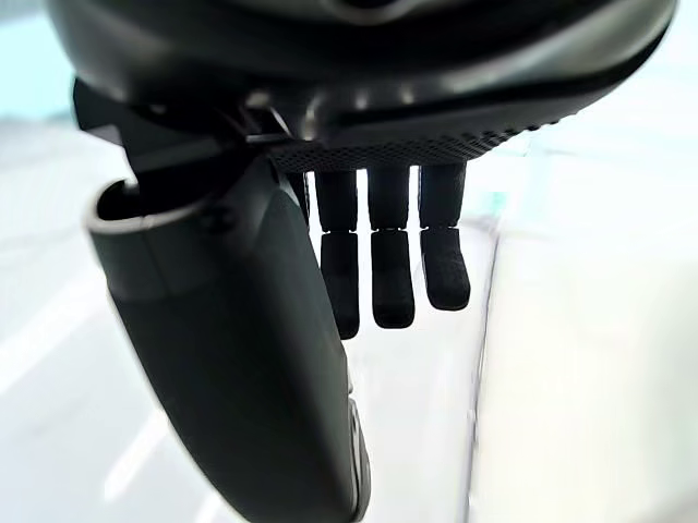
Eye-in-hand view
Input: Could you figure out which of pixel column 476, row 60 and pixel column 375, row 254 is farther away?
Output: Pixel column 375, row 254.
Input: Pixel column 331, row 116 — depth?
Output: Estimated at 5.3 centimetres.
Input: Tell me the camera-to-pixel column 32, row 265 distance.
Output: Pixel column 32, row 265 sits about 64.4 centimetres away.
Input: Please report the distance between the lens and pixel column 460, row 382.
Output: It's roughly 53.3 centimetres from the lens.
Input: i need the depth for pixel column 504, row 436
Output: Its depth is about 44.2 centimetres.
